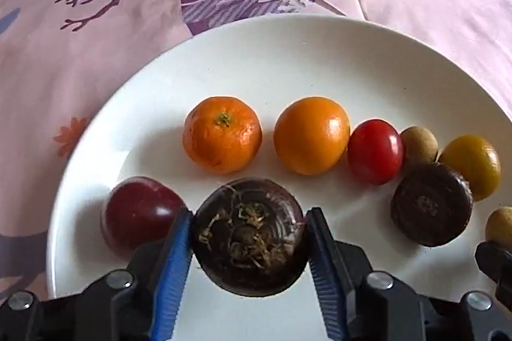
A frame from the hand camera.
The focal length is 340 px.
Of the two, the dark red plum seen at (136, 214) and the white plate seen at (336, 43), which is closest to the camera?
The dark red plum is nearer.

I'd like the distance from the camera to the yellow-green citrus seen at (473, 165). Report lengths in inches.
Its depth is about 5.6 in.

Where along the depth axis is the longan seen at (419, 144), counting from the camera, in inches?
I'd estimate 6.3 in.

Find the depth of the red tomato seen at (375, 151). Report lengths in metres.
0.156 m.

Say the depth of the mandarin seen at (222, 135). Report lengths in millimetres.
The mandarin seen at (222, 135) sits about 154 mm away.

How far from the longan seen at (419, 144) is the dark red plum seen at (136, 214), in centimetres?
I get 13.9 cm.

